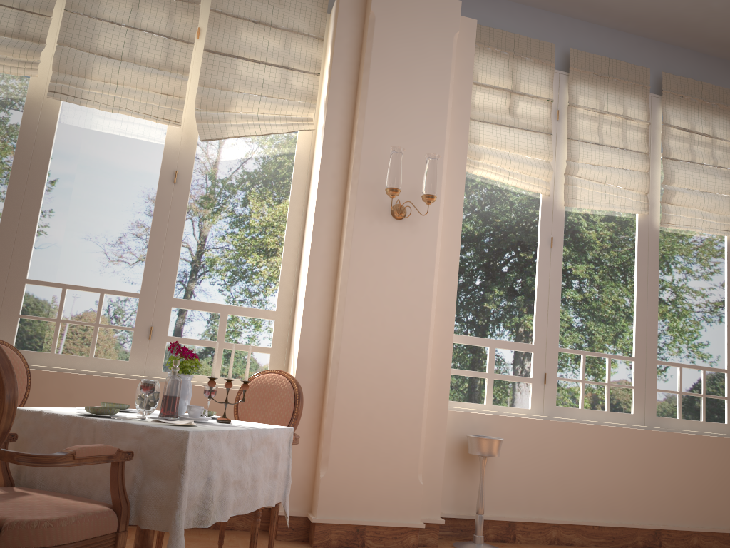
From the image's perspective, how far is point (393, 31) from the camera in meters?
4.01

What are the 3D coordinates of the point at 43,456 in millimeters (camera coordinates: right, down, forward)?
(-846, 459, 1665)

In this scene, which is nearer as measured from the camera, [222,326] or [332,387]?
[332,387]

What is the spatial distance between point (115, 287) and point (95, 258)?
0.71 feet

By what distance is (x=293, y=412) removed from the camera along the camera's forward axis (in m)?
3.29

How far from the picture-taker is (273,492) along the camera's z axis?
2540 mm

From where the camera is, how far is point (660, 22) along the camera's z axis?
5.07 metres

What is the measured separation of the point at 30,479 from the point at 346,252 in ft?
6.79

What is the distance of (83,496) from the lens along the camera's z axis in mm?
2066

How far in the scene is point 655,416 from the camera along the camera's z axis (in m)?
4.67

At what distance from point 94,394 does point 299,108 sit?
2.13 metres

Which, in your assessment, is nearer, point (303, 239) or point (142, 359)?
point (142, 359)

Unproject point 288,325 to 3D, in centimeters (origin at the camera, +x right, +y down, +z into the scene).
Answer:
(-49, 28, 407)

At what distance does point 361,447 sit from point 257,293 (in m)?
1.19

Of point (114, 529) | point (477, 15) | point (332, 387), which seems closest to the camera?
point (114, 529)

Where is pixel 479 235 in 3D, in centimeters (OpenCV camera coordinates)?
(82, -33, 452)

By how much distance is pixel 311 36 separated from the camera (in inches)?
165

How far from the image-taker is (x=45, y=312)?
12.2 ft

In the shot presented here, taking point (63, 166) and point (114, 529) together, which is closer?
point (114, 529)

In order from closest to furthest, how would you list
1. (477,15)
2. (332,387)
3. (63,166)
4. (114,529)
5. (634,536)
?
(114,529) → (332,387) → (63,166) → (634,536) → (477,15)

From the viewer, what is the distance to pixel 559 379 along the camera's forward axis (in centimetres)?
451

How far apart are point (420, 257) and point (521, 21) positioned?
2.41 meters

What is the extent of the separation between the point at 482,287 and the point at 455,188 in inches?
30.5
